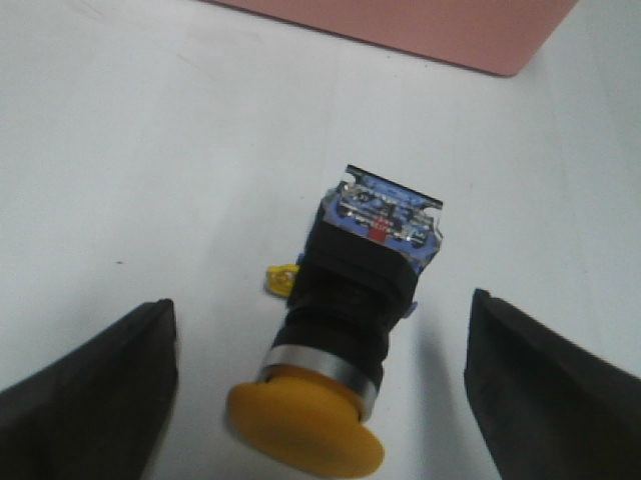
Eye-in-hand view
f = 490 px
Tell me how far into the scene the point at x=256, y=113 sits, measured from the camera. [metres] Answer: 0.184 m
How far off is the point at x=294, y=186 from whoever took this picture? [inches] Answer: 6.7 in
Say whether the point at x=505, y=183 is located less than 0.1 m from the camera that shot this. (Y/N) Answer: N
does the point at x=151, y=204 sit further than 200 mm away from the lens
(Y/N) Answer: N
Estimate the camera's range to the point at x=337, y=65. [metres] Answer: 0.206 m
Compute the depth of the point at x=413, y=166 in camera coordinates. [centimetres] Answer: 18.7 cm
